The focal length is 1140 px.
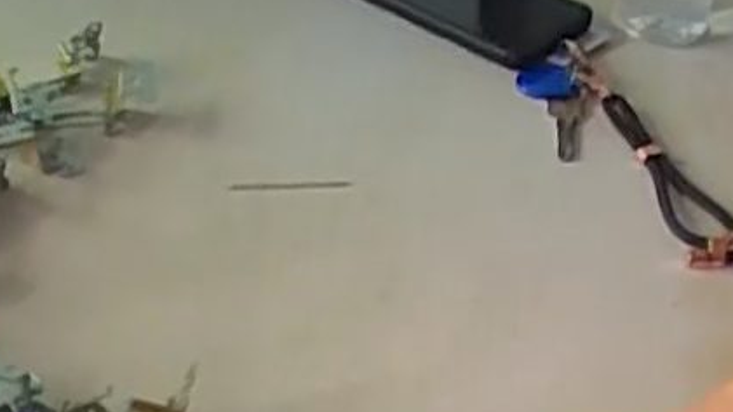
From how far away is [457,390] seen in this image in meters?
0.487

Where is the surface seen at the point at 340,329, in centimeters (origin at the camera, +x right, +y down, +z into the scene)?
(-1.2, 5.6, 51.6)

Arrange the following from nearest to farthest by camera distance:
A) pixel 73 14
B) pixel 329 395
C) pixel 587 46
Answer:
pixel 329 395 → pixel 587 46 → pixel 73 14

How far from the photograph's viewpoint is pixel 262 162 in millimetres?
605

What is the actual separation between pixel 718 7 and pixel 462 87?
17.5 cm

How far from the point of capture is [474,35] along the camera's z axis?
2.213 feet

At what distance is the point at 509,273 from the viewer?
54.3 cm

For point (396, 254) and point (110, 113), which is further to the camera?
point (110, 113)

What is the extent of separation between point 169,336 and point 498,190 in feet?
0.628

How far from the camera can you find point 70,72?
632 millimetres

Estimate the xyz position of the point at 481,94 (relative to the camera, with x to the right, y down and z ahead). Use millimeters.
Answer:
(68, -66, 678)

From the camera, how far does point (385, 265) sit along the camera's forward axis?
54.5 centimetres

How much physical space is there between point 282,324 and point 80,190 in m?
0.134

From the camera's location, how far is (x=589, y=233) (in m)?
0.557

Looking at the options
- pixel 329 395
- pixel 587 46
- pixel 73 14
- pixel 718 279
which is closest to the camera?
pixel 329 395

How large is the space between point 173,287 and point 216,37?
24.4cm

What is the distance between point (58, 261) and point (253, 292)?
93 millimetres

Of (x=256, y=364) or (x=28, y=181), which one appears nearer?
(x=256, y=364)

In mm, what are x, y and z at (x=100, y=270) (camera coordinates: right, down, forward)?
(-122, 30, 527)

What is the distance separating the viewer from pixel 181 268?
0.527 meters

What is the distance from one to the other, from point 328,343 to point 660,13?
334mm

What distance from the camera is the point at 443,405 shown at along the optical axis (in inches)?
18.84

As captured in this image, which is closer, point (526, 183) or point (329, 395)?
point (329, 395)
